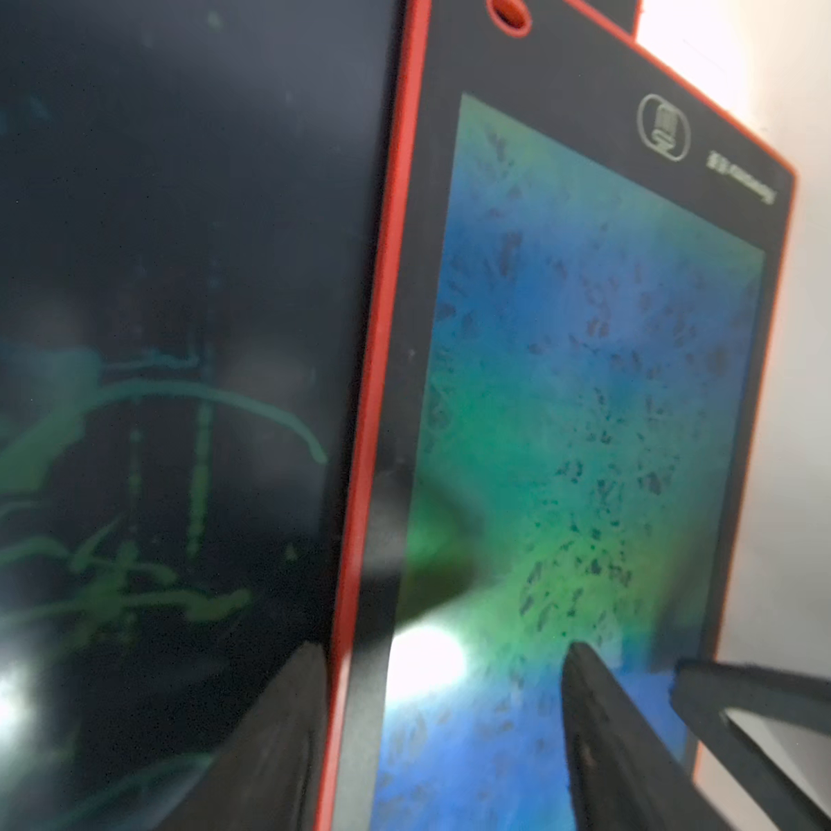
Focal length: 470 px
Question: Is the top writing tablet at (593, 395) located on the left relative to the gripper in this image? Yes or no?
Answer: No

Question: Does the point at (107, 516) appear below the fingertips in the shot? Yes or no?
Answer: No

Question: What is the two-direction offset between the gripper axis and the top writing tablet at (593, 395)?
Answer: 1.5 inches right, 1.6 inches up

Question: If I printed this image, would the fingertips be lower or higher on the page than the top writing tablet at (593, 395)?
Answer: Lower

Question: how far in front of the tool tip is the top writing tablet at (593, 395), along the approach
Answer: 1.6 inches

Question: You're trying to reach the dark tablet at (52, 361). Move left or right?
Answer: Left

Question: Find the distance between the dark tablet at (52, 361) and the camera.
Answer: 2.8 inches

